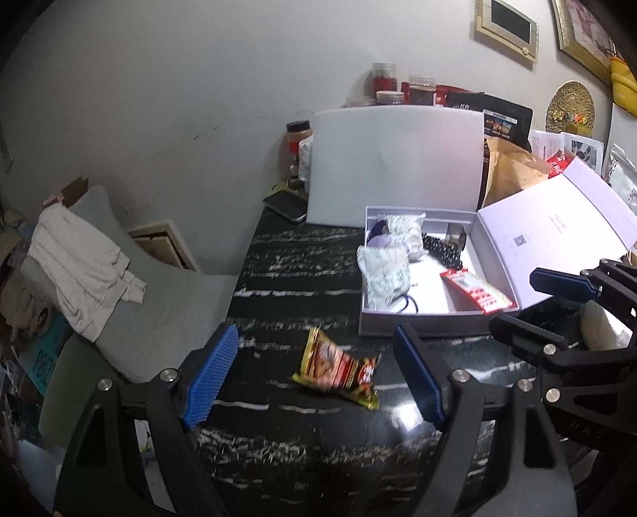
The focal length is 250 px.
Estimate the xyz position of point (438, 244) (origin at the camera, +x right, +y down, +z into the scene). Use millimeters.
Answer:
(212, -20, 381)

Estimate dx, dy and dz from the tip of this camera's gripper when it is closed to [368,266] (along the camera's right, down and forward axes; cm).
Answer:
(6.5, -2.3, 15.9)

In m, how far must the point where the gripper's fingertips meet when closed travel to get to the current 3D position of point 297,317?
0.227

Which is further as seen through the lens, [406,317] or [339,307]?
[339,307]

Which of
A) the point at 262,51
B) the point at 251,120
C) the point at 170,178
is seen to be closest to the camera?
the point at 262,51

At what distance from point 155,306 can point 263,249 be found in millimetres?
551

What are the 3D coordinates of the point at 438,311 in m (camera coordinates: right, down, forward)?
(0.180, 0.081, 0.318)

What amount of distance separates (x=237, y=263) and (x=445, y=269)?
0.774 m

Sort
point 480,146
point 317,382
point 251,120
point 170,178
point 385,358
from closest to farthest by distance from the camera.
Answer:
point 317,382 → point 385,358 → point 480,146 → point 251,120 → point 170,178

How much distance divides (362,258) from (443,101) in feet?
1.631

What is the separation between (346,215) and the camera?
0.476 meters

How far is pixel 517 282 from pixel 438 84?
0.504m

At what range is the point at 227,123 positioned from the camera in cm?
56.9

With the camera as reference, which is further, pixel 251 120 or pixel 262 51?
pixel 251 120

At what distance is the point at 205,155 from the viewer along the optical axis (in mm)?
633

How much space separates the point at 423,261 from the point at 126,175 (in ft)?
3.178

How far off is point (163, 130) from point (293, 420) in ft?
2.614

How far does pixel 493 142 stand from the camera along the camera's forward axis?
33.3 centimetres

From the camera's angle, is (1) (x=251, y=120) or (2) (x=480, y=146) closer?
(2) (x=480, y=146)

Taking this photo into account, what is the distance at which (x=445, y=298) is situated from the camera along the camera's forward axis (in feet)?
1.087

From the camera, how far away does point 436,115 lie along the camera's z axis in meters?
0.342

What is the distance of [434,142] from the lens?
0.365 meters

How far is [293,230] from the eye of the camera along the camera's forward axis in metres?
0.503

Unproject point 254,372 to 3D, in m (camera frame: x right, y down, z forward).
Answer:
(-0.081, 0.155, 0.292)

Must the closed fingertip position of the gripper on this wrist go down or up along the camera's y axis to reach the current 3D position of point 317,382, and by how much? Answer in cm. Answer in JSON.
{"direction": "down", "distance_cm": 10.2}

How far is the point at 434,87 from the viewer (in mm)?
375

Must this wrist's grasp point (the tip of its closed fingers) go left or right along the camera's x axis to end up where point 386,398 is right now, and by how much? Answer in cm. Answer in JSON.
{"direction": "right", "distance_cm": 8.6}
